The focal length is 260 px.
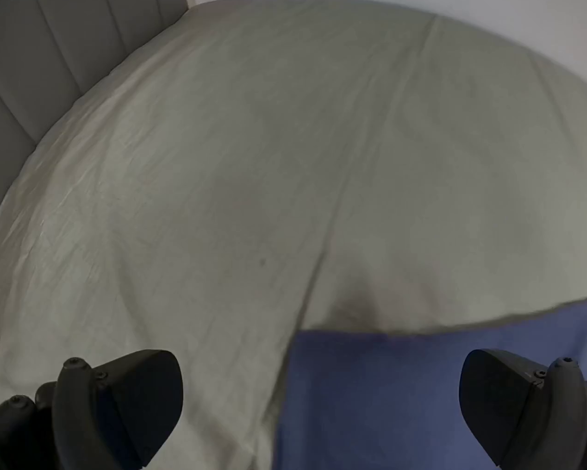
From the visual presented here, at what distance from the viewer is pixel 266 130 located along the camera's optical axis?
0.255 meters

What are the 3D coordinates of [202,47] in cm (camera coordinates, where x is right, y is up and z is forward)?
(-17.3, 33.2, 38.0)

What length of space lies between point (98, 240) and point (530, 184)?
0.454 metres

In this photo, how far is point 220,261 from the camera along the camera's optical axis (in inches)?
7.70

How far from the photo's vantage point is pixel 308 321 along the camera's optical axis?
171 mm

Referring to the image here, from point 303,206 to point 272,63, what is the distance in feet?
0.822

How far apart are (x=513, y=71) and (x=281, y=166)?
51.7 centimetres

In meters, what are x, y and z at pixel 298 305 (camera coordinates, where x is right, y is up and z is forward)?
(0.003, -0.048, 0.177)

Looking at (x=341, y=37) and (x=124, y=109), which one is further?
(x=341, y=37)

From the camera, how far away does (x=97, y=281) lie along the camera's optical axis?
195 millimetres

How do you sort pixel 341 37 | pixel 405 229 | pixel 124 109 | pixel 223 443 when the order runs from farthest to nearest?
1. pixel 341 37
2. pixel 124 109
3. pixel 405 229
4. pixel 223 443

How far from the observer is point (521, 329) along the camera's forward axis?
0.474 feet

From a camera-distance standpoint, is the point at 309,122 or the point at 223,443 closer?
the point at 223,443

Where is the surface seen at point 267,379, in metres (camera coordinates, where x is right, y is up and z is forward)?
(-0.019, -0.094, 0.156)

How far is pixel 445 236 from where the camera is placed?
189 mm

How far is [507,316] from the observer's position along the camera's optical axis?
0.504 feet

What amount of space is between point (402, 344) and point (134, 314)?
201 millimetres

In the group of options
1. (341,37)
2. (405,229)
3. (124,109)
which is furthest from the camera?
(341,37)

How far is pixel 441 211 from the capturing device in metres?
0.200

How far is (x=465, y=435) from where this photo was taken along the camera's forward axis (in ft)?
0.395

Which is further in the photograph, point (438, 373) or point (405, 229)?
point (405, 229)

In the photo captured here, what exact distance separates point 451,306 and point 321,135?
19.4 cm

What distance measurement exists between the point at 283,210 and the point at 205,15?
2.143 feet
